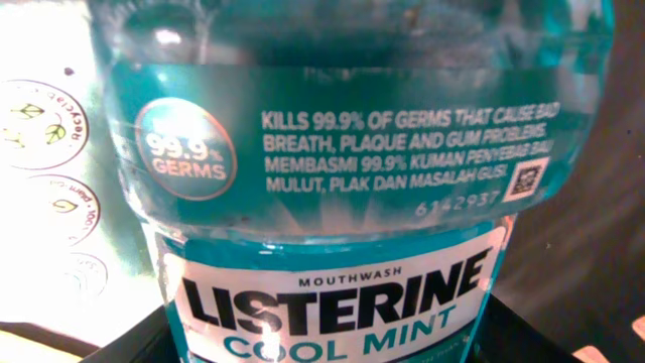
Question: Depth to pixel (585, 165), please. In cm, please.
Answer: That's 12.0 cm.

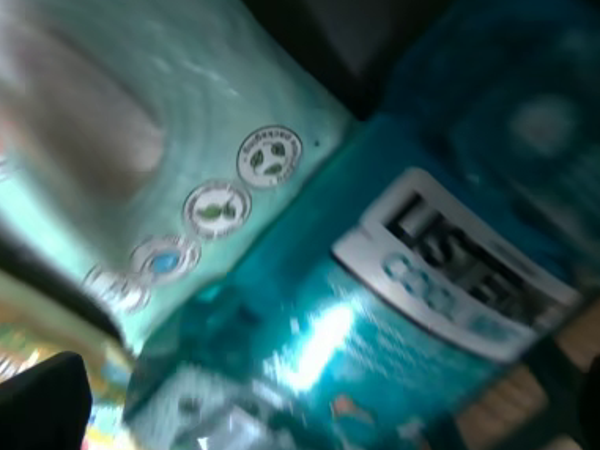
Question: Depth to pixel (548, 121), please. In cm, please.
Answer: That's 10.3 cm.

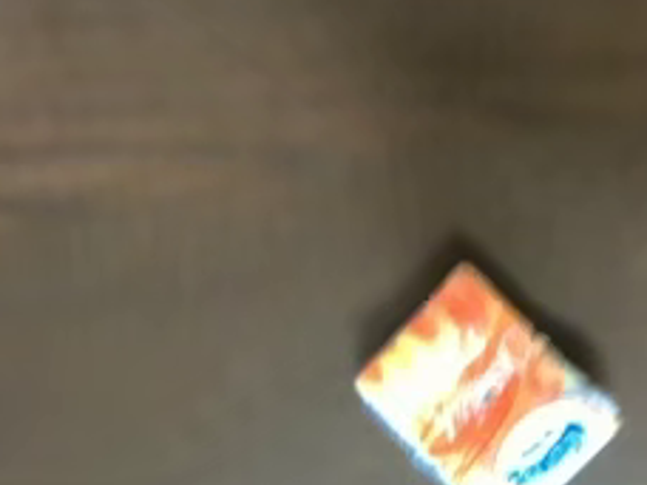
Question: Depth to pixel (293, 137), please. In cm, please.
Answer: That's 33.8 cm.

